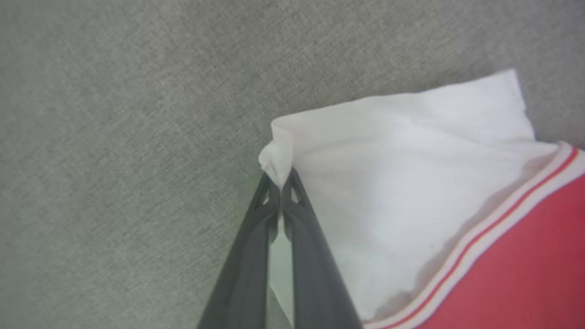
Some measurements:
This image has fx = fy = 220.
Would the point at (470, 148) be more than 5.5cm from the camera in this shot?
A) No
B) Yes
B
How far away from the viewer does the point at (55, 279) sit?
A) 21.6cm
B) 11.9cm
B
Need the farther of the point at (61, 43) and the point at (449, 275) from the camera.
A) the point at (449, 275)
B) the point at (61, 43)
A
How far does the camera sit from the point at (392, 155)?
A) 18.8cm
B) 64.3cm
C) 34.8cm
D) 10.2cm
D
the camera and the point at (486, 177) more than 6cm apart?
A) Yes
B) No
A
Could you check if the point at (333, 110) is closer to the camera than 20cm?
A) Yes
B) No
A
